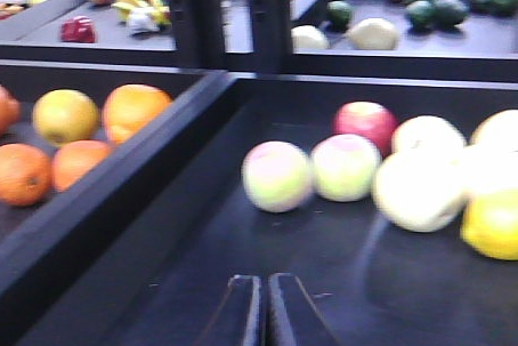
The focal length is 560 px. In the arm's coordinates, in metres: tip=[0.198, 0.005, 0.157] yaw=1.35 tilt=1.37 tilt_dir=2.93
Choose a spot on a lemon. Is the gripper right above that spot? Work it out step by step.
Lemon: pixel (509, 225)
Spot straight below the gripper: below the picture
Gap right in the picture ≈ 0.222 m
Gap up in the picture ≈ 0.318 m
Picture right, in the arm's axes = (cos(yaw), sin(yaw)) = (cos(1.35), sin(1.35)) = (0.219, 0.976)
Picture up, in the arm's axes = (-sin(yaw), cos(yaw)) = (-0.976, 0.219)
Move = gap right * picture right + gap up * picture up = 0.222 * (0.219, 0.976) + 0.318 * (-0.976, 0.219) = (-0.262, 0.286) m
Goal = tip + move = (0.198, 0.005) + (-0.262, 0.286) = (-0.064, 0.291) m
Length of the move = sqrt((-0.262)^2 + 0.286^2) = 0.388 m
Lined up (within 0.02 m)? 0.388 >= 0.02, so no
